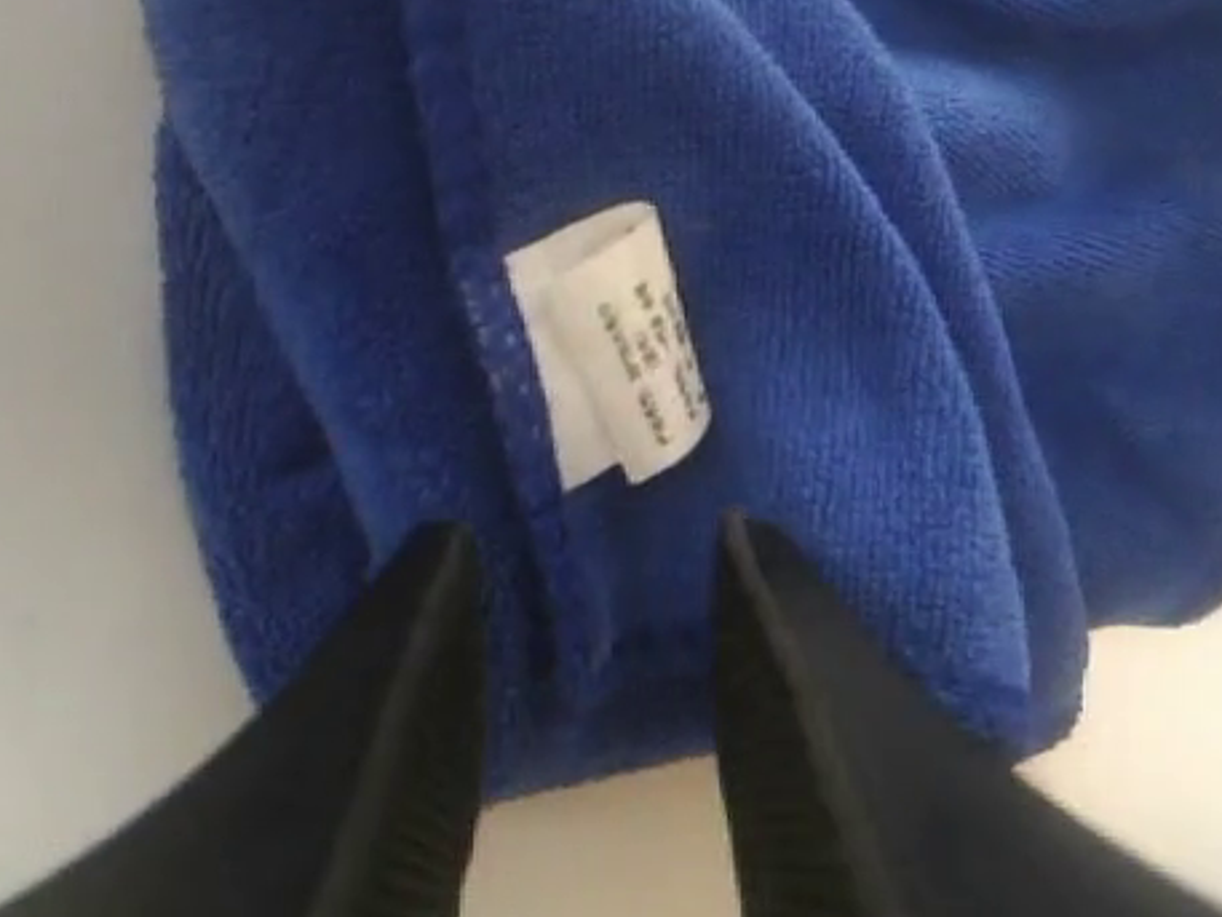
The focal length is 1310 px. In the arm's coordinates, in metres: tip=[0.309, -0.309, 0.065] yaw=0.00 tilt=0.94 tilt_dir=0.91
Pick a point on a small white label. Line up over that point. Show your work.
Small white label: pixel (624, 340)
Spot straight below the gripper: (495, 625)
Gap right in the picture ≈ 0.006 m
Gap up in the picture ≈ 0.027 m
Picture right, in the arm's axes = (cos(yaw), sin(yaw)) = (cos(0.00), sin(0.00)) = (1.000, 0.000)
Picture up, in the arm's axes = (-sin(yaw), cos(yaw)) = (0.000, 1.000)
Move = gap right × picture right + gap up × picture up = 0.006 × (1.000, 0.000) + 0.027 × (0.000, 1.000) = (0.006, 0.027) m
New position = tip + move = (0.309, -0.309) + (0.006, 0.027) = (0.315, -0.282) m
Length of the move = √(0.006² + 0.027²) = 0.028 m
Lined up before moving (within 0.02 m)? 0.028 ≥ 0.02, so no
